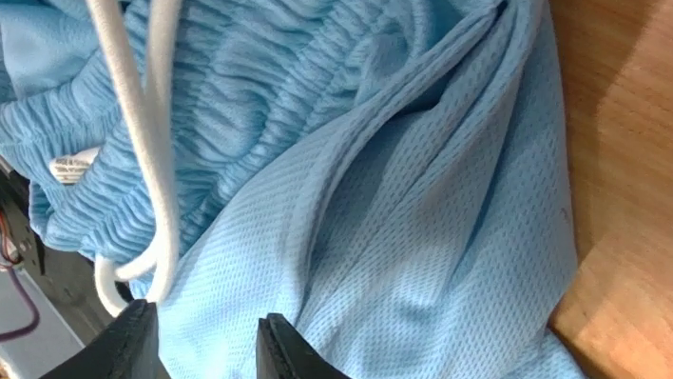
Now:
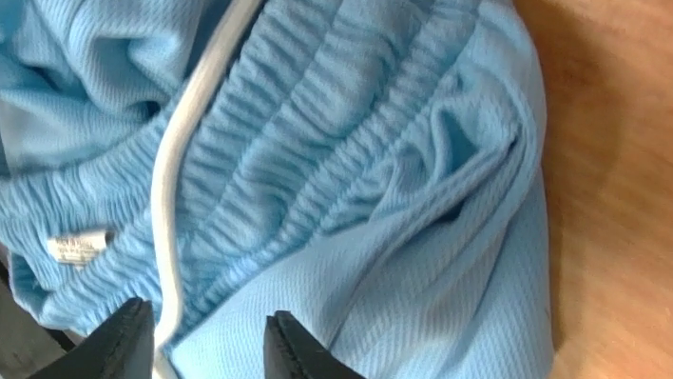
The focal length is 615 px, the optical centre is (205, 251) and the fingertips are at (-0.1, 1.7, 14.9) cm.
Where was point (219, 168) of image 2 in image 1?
[192, 66]
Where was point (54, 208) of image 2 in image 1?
[55, 129]
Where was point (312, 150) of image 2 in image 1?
[287, 37]
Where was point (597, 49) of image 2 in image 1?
out of view
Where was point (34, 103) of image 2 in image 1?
[20, 18]
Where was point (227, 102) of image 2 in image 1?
out of view
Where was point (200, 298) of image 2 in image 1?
[194, 211]
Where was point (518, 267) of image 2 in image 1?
[528, 157]
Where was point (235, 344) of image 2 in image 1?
[227, 263]
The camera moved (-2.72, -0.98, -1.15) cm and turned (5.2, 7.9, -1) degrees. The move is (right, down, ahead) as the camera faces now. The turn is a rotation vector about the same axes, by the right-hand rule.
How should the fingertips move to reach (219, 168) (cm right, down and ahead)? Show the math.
Same point in image 1: (192, 66)
Lens distortion: small
Without the rotation = (192, 66) rotated by (-5.2, -7.9, 1) degrees = (110, 123)
Disparity in x = 110 - 219 = -109 px
Pixels from centre = 110 - 205 = -95 px
Depth = (focal length * move right - pixels from centre * move ahead) / disparity = (615 * (-2.72) - (-95) * (-1.15)) / (-109) = (-1672.8 - 109.25) / (-109) = -1782.05 / (-109) = 16.3 cm
Right of the camera = (x - centre x) * depth / focal length = (219 - 205) * 16.3 / 615 = 0.4 cm
Down from the camera = (y - centre y) * depth / focal length = (168 - 251) * 16.3 / 615 = -2.2 cm
Offset = (right, down, depth) - fingertips = (0.4, -2.2, 16.3) - (-0.1, 1.7, 14.9) = (0.5, -3.9, 1.4) cm
Would closing now pinch that exact spot? no
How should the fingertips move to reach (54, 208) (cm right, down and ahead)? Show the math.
Same point in image 1: (55, 129)
Lens distortion: small
Without the rotation = (55, 129) rotated by (-5.2, -7.9, 1) degrees = (-34, 179)
Disparity in x = -34 - 54 = -88 px
Pixels from centre = -34 - 205 = -239 px
Depth = (focal length * move right - pixels from centre * move ahead) / disparity = (615 * (-2.72) - (-239) * (-1.15)) / (-88) = (-1672.8 - 274.85) / (-88) = -1947.65 / (-88) = 22.1 cm
Right of the camera = (x - centre x) * depth / focal length = (54 - 205) * 22.1 / 615 = -5.4 cm
Down from the camera = (y - centre y) * depth / focal length = (208 - 251) * 22.1 / 615 = -1.5 cm
Offset = (right, down, depth) - fingertips = (-5.4, -1.5, 22.1) - (-0.1, 1.7, 14.9) = (-5.3, -3.2, 7.2) cm
Would closing now pinch that exact spot? no
